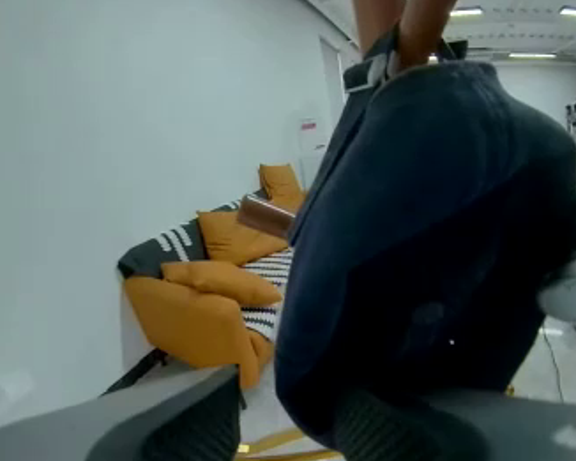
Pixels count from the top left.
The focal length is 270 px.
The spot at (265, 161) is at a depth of 2.209 meters.
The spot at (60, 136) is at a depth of 0.875 meters.
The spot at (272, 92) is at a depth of 2.278 meters.
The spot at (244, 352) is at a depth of 0.907 meters.
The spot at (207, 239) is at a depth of 1.480 meters.
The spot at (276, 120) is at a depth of 2.339 meters.
